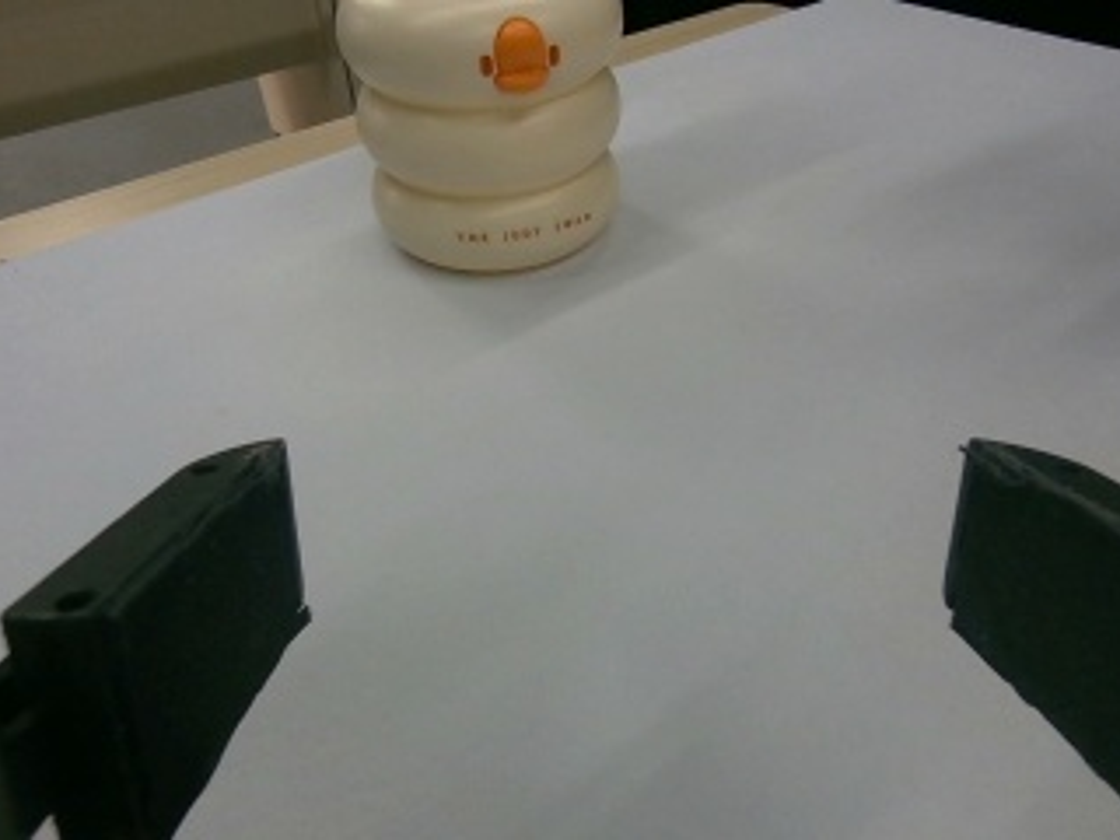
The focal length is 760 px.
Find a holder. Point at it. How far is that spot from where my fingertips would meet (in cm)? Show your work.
Where the fingertips would meet: pixel (628, 470), depth ≈ 11.4 cm
Holder: pixel (498, 141), depth ≈ 26.4 cm
Forward = object depth - fingertip depth = 26.4 - 11.4 = 15.0 cm
Right of the fingertips ≈ -3.2 cm
Down from the fingertips ≈ -10.5 cm
Straight-line distance = √(forward² + right² + down²) = √(15.0² + (-3.2)² + (-10.5)²) = 18.6 cm
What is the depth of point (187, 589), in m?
0.07
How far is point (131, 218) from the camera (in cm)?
38.3
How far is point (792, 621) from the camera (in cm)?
19.1
